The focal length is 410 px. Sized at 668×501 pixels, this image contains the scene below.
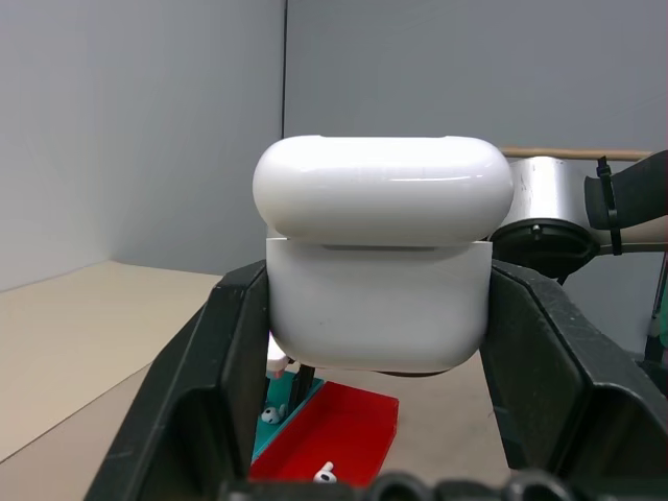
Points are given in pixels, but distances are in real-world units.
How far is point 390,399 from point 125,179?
73.5 cm

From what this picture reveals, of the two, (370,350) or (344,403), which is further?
(344,403)

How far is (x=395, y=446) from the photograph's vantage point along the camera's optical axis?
1.062 ft

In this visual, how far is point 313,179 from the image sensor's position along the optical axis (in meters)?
0.07

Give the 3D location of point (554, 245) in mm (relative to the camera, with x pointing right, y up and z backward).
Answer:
(145, 4, -270)

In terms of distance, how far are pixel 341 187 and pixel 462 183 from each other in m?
0.02

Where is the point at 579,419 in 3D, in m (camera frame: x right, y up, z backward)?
(0.036, -0.025, -0.060)

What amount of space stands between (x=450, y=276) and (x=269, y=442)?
0.27 m

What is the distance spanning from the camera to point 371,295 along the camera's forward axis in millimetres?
87

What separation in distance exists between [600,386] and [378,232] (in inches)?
1.70

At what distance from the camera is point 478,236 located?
80 mm

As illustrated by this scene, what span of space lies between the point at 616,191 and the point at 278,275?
0.889ft

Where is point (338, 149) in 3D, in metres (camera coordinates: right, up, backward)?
(0.001, 0.019, -0.077)

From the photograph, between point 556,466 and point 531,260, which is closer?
point 556,466

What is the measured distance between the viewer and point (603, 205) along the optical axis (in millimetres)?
270

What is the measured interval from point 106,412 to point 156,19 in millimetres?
809

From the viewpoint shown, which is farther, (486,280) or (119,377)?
(119,377)

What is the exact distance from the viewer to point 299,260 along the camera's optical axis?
87 mm

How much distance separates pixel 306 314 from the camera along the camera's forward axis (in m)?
0.09

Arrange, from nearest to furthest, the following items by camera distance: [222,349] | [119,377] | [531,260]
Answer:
[222,349] < [531,260] < [119,377]

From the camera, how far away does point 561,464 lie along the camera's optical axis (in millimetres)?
64

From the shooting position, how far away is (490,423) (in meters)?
0.36

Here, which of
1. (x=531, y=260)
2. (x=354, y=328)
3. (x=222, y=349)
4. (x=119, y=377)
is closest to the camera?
(x=222, y=349)
